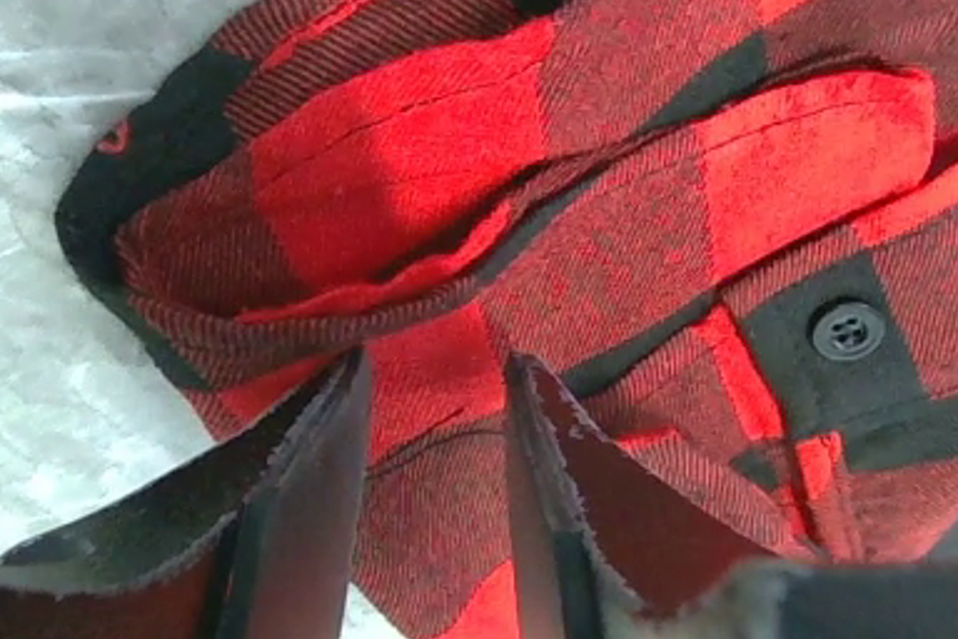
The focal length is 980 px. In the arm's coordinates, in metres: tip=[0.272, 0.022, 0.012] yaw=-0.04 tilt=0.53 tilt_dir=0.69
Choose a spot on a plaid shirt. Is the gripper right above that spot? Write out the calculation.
Plaid shirt: pixel (884, 21)
Spot straight below the gripper: (429, 367)
Offset right in the image ≈ 0.077 m
Offset up in the image ≈ 0.045 m
Image right, in the arm's axes = (cos(yaw), sin(yaw)) = (cos(-0.04), sin(-0.04)) = (0.999, -0.040)
Image up, in the arm's axes = (-sin(yaw), cos(yaw)) = (0.040, 0.999)
Move = offset right × image right + offset up × image up = 0.077 × (0.999, -0.040) + 0.045 × (0.040, 0.999) = (0.079, 0.042) m
Goal = tip + move = (0.272, 0.022) + (0.079, 0.042) = (0.351, 0.064) m
Length of the move = √(0.079² + 0.042²) = 0.089 m
Lined up (within 0.02 m)? 0.089 ≥ 0.02, so no
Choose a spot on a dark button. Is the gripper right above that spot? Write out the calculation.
Dark button: pixel (851, 330)
Spot straight below the gripper: (429, 367)
Offset right in the image ≈ 0.077 m
Offset up in the image ≈ -0.010 m, after correcting for the viewing angle (in raw pixels, the point is above the landing spot)
Image right, in the arm's axes = (cos(yaw), sin(yaw)) = (cos(-0.04), sin(-0.04)) = (0.999, -0.040)
Image up, in the arm's axes = (-sin(yaw), cos(yaw)) = (0.040, 0.999)
Move = offset right × image right + offset up × image up = 0.077 × (0.999, -0.040) + (-0.010) × (0.040, 0.999) = (0.077, -0.013) m
Goal = tip + move = (0.272, 0.022) + (0.077, -0.013) = (0.349, 0.009) m
Length of the move = √(0.077² + (-0.013)²) = 0.078 m
Lined up (within 0.02 m)? 0.078 ≥ 0.02, so no
